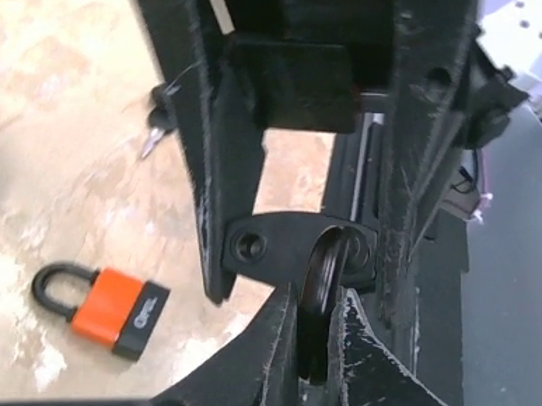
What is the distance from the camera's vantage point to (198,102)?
180mm

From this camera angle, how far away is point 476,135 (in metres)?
0.466

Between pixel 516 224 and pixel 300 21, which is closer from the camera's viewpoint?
pixel 300 21

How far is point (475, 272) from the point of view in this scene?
51.3 cm

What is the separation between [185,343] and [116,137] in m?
0.161

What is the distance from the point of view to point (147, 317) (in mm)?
325

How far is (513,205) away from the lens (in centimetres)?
61.2

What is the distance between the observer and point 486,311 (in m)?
0.488

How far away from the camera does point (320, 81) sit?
19.8 cm

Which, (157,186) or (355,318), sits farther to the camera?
(157,186)

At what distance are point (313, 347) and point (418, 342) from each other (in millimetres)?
335

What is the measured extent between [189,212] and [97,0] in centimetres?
21.1

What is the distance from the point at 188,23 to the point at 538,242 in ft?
1.805

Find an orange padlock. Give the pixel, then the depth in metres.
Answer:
[107,304], 0.323 metres

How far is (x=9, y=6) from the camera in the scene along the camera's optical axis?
1.434ft

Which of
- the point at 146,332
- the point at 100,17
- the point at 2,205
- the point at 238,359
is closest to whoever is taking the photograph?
the point at 238,359

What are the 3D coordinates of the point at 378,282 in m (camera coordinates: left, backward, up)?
(-0.034, -0.170, -0.025)

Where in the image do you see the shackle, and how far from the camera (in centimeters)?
(327,252), 14.9 centimeters

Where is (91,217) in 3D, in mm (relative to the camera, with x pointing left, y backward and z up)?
(115, -372, -10)
